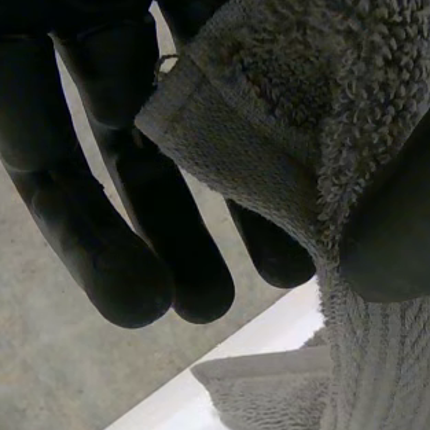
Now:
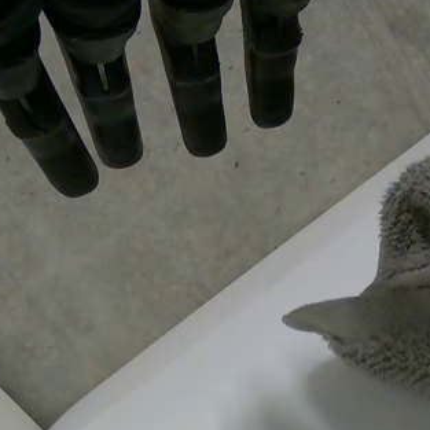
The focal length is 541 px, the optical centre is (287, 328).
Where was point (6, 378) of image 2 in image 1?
out of view
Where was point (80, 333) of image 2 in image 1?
[69, 395]
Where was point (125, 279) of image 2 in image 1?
[113, 347]
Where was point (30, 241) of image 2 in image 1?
[29, 313]
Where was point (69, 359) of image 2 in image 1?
[58, 419]
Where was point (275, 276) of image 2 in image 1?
[249, 350]
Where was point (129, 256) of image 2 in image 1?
[118, 327]
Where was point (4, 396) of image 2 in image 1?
out of view
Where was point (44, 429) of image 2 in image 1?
out of view
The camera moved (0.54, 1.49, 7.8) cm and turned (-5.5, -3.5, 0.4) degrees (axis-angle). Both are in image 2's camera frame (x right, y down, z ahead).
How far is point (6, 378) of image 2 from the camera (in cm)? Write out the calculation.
In image 1: out of view, so can't triangulate
Depth by eye ≈ 59.8 cm
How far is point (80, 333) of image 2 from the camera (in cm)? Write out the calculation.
In image 1: (69, 395)
Lens distortion: small
With the camera's turn undone = (69, 395) rotated by (5.5, 3.5, -0.4) degrees = (108, 343)
Shift in x = 108 - 80 = 28 px
Pixels from centre = 108 - 287 = -179 px
Depth = (focal length × move right - pixels from centre × move ahead) / shift = (541 × 0.54 - (-179) × 7.8) / 28 = (292.14 - (-1396.2)) / 28 = 1688.34 / 28 = 60.3 cm
